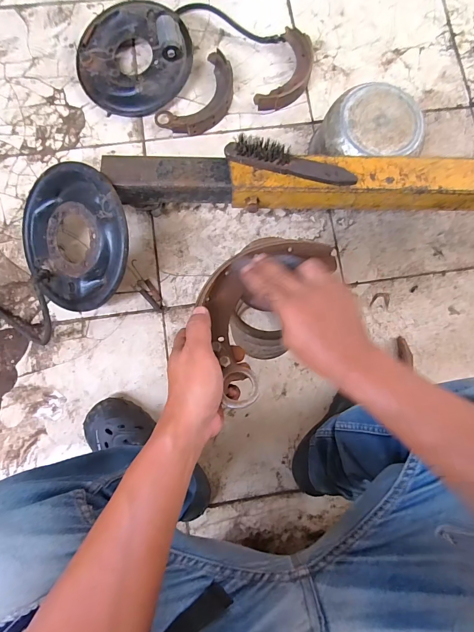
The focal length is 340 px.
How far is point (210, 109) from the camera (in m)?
0.776
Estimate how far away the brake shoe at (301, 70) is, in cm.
81.0
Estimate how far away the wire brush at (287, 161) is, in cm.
58.6
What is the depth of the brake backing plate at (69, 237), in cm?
65.1
